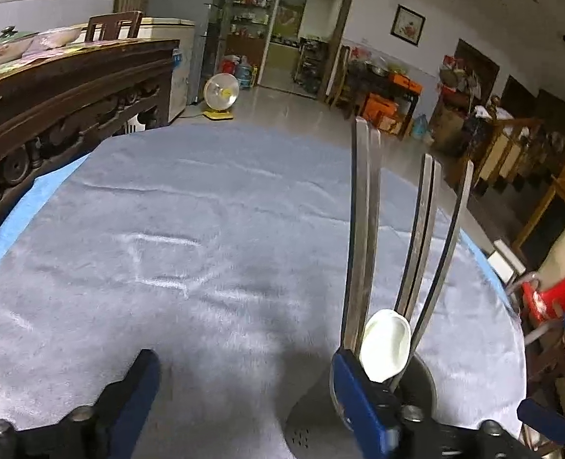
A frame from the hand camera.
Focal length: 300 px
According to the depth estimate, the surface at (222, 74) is 234.5 cm from the camera.
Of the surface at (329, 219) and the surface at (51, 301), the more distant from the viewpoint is the surface at (329, 219).
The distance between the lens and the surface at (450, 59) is 372.8 cm.
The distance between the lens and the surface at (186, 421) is 19.1 cm.
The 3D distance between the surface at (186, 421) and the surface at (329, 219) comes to 36.1 cm.
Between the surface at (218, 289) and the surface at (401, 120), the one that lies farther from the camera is the surface at (401, 120).
